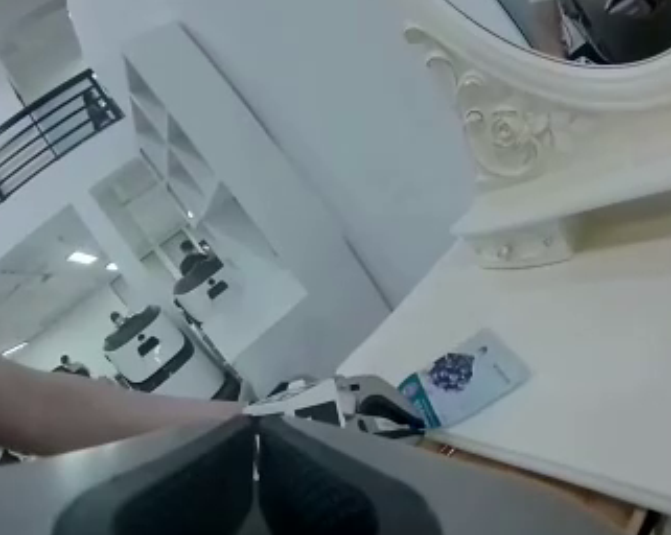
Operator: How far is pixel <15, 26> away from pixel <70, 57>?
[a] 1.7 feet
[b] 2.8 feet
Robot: b
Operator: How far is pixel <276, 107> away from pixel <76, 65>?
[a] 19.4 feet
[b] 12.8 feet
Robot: b
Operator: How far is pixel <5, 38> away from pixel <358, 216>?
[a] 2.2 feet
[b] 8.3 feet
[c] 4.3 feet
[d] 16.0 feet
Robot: d
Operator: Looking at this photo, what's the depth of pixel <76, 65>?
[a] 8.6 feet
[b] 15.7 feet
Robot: a
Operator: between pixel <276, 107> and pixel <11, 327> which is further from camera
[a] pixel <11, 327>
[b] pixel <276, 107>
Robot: a
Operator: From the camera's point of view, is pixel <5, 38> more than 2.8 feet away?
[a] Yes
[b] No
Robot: a
